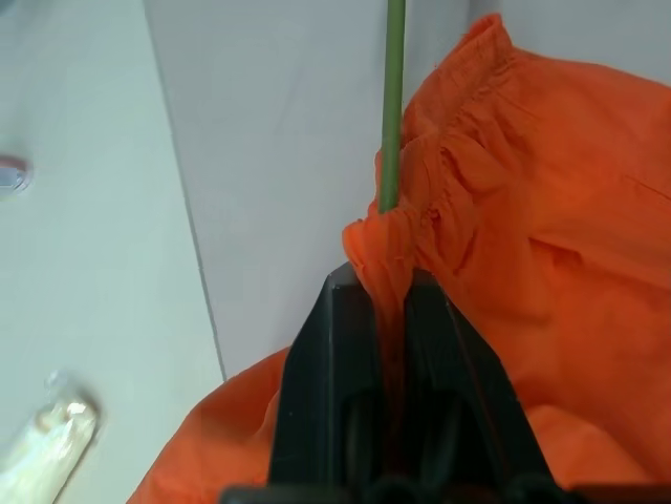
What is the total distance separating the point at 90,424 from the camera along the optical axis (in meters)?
0.346

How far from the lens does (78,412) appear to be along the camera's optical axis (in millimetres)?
345

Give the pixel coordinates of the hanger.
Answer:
[393, 105]

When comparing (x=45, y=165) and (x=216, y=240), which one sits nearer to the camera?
(x=216, y=240)

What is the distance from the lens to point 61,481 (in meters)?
0.345

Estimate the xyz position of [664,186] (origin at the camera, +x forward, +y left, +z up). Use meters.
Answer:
(0.174, -0.142, 0.029)

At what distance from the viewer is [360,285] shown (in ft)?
0.236

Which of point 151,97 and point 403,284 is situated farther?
point 151,97

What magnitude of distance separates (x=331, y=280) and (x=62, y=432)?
0.377 meters

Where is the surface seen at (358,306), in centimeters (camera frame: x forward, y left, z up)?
(6.7, -0.4, -0.9)

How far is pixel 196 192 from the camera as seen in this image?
13.67 inches

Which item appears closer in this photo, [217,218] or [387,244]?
[387,244]

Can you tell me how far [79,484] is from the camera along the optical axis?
13.56 inches

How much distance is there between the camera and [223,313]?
1.014ft

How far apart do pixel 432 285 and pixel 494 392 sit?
0.066 feet

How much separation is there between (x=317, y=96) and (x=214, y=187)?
111mm

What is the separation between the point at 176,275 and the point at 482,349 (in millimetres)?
314

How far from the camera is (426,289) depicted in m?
0.072
